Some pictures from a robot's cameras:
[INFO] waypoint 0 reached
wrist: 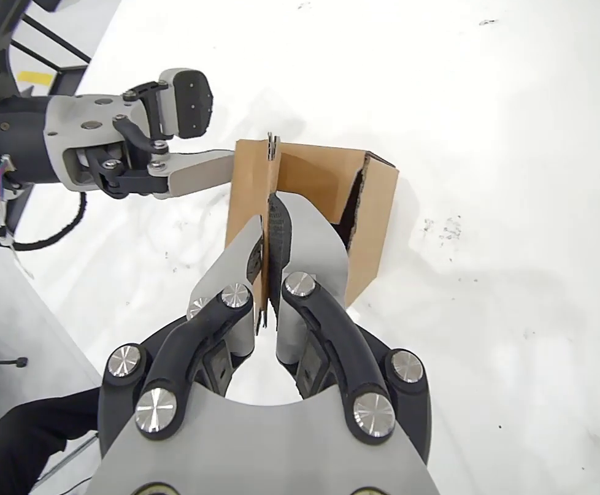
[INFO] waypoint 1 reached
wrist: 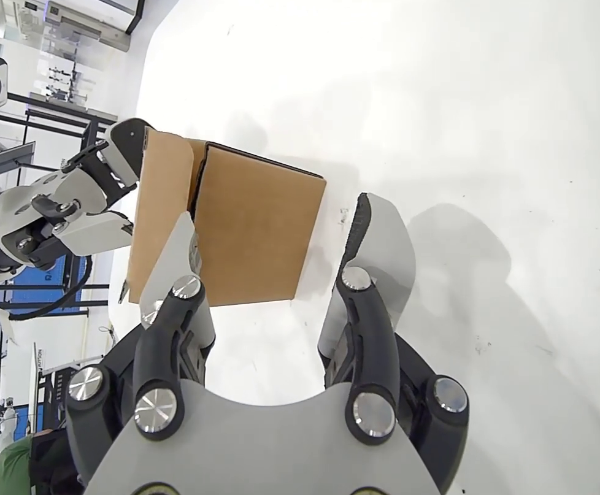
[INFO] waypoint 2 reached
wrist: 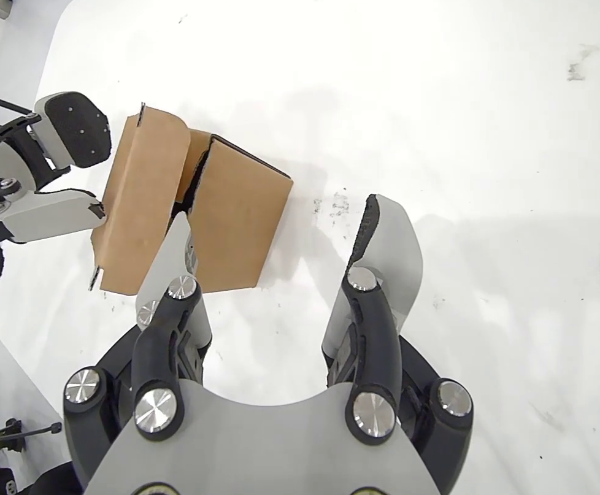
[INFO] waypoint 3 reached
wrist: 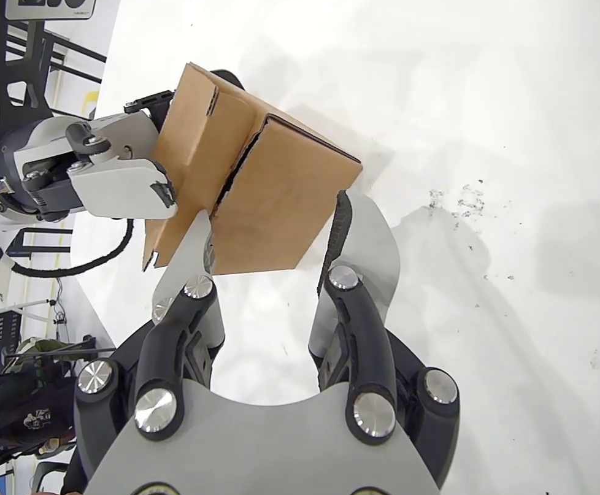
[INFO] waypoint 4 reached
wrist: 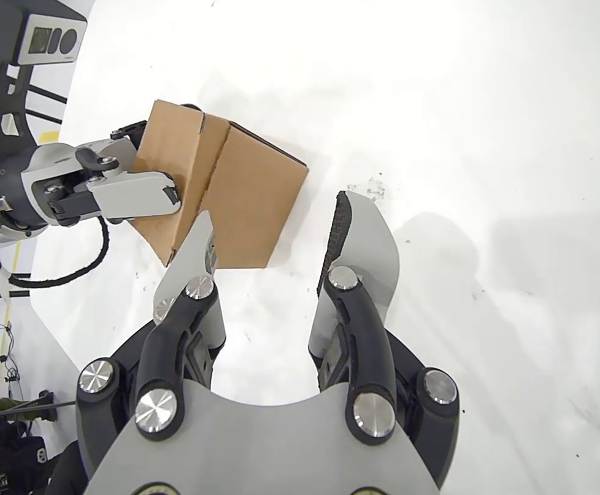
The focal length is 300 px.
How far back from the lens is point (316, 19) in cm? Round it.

about 20 cm

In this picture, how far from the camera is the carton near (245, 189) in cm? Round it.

about 17 cm

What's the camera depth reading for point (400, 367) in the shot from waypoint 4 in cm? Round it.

about 8 cm

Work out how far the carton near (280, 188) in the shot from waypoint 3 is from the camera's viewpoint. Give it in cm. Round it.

about 14 cm

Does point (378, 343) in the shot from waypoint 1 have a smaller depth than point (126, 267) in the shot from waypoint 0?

yes

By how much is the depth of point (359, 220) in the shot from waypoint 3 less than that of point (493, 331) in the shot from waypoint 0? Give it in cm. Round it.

9 cm

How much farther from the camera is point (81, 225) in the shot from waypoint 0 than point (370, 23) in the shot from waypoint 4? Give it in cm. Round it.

19 cm

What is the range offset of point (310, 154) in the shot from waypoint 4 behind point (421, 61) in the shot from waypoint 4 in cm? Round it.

about 4 cm

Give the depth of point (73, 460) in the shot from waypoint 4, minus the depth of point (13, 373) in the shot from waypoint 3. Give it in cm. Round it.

-56 cm

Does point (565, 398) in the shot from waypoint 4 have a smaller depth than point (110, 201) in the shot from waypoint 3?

no

